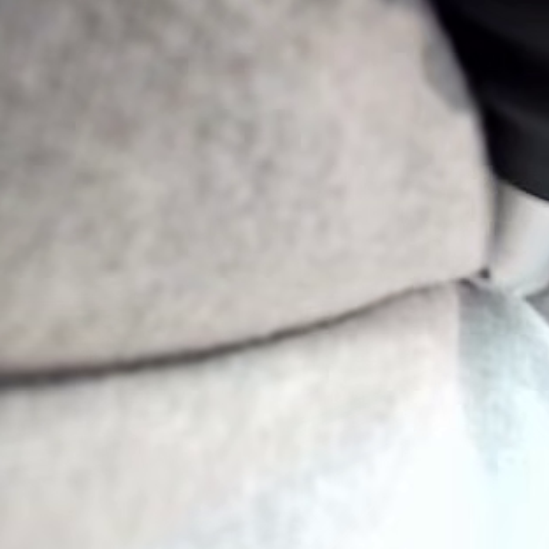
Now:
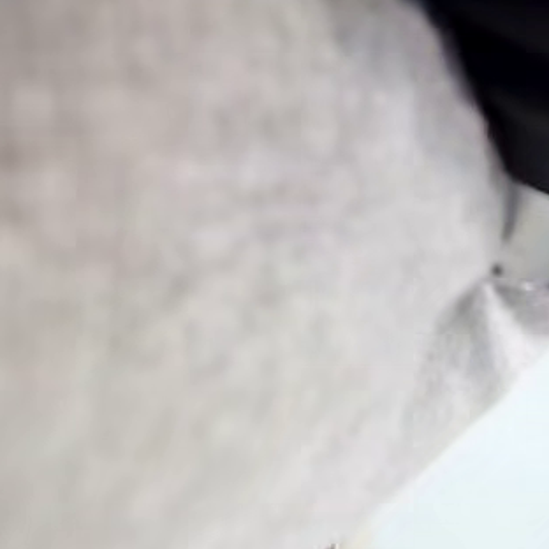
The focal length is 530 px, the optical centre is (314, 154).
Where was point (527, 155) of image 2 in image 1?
on the gripper
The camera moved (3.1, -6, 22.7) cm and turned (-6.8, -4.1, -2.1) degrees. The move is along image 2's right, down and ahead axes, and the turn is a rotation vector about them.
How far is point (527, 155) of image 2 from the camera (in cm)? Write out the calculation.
Match in image 1: it moves with the camera, so can't triangulate
Depth by eye ~ 7.5 cm
